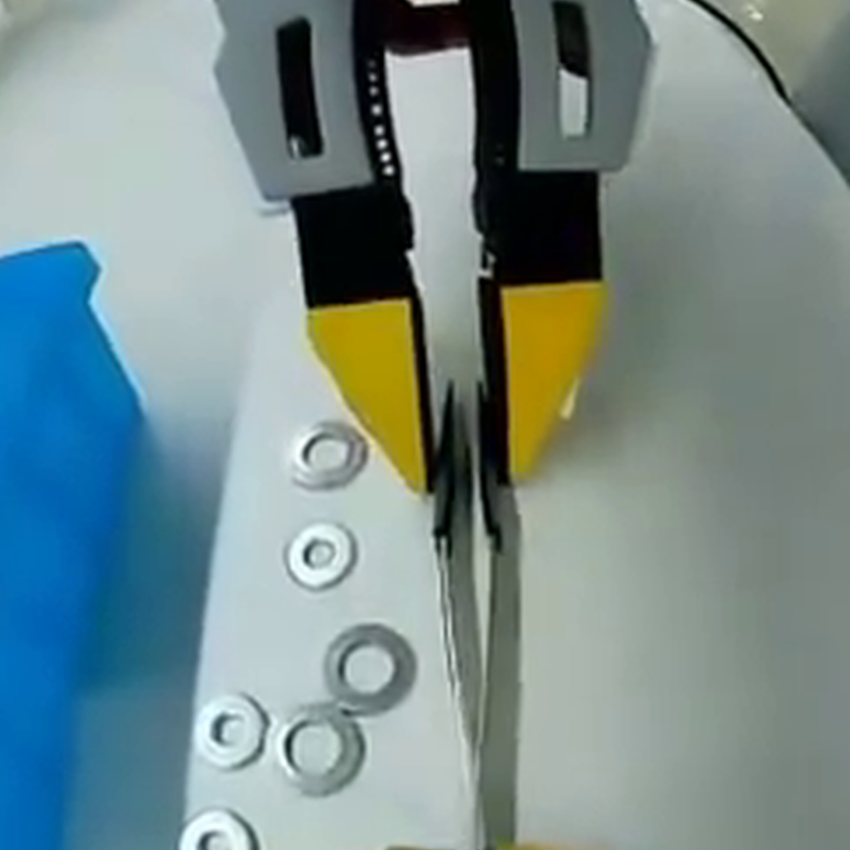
[request] Find the true width of the washer seen at x=372, y=638.
[reply] In reality, the washer seen at x=372, y=638 is 0.019 m wide.
[request] In this picture, how far from the camera is the washer seen at x=372, y=638?
[reply] The camera sees the washer seen at x=372, y=638 at a depth of 0.151 m.
